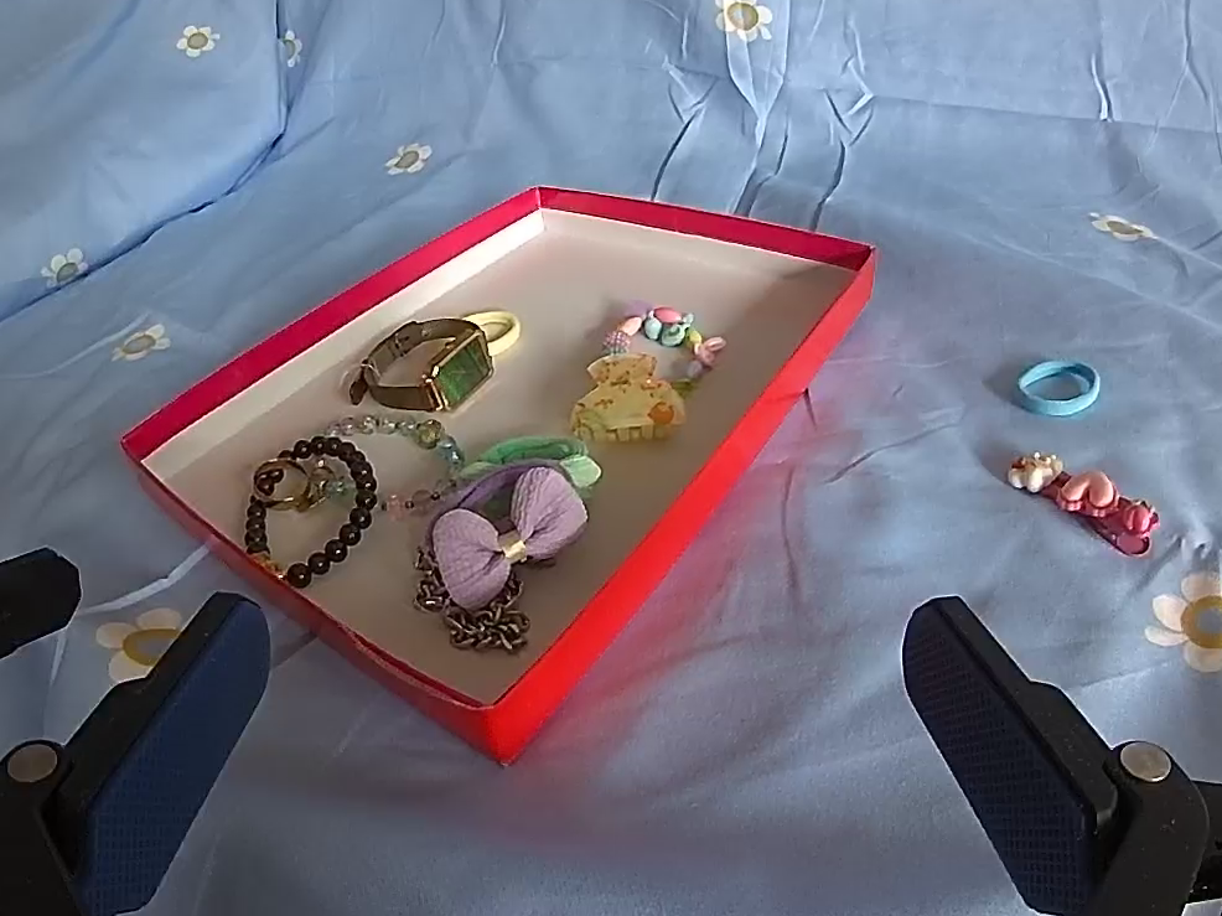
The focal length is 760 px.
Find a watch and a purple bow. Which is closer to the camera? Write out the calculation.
Watch: at (465, 363), depth ≈ 31.6 cm
Purple bow: at (472, 554), depth ≈ 21.5 cm
Compare the depths: 21.5 < 31.6
Closer to the camera: purple bow
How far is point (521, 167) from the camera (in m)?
0.61
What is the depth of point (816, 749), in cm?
15.7
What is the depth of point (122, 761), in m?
0.06
